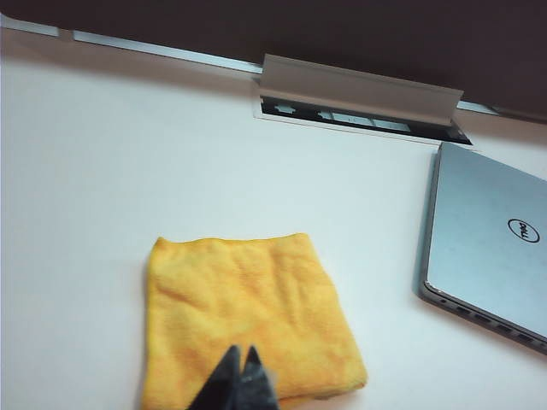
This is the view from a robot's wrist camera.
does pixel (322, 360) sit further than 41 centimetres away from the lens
no

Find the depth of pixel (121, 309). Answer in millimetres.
About 312 millimetres.

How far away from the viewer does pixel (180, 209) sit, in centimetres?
Close to 40.8 centimetres.

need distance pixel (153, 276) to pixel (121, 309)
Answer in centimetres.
Roughly 3.4 centimetres.

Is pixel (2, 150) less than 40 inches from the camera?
yes

